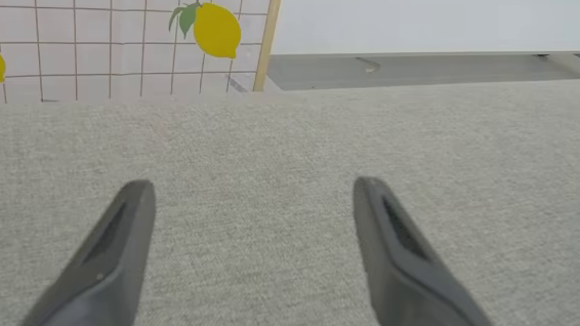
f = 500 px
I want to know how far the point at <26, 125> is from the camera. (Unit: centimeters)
21.7 centimeters.
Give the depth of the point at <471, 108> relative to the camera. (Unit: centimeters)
33.7 centimeters.
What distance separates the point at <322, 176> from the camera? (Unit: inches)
8.8 inches.
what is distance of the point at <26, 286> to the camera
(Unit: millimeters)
140 millimeters.
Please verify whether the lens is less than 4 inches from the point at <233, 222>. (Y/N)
N.
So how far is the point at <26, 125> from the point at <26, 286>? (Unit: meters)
0.102 meters.
